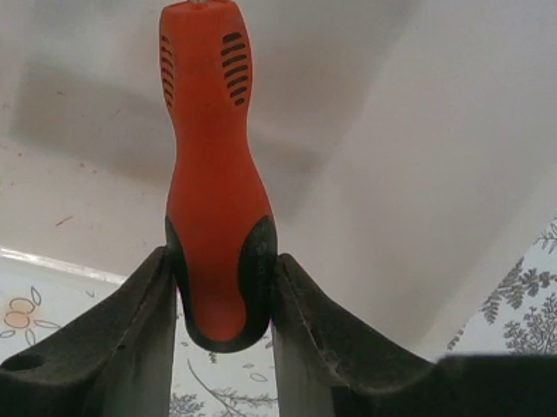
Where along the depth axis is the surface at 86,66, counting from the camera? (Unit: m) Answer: 0.156
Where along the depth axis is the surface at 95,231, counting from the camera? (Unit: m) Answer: 0.190
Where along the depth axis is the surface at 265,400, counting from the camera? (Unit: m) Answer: 0.256
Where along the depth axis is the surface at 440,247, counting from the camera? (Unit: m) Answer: 0.217
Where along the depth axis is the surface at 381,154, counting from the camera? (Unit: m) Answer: 0.188
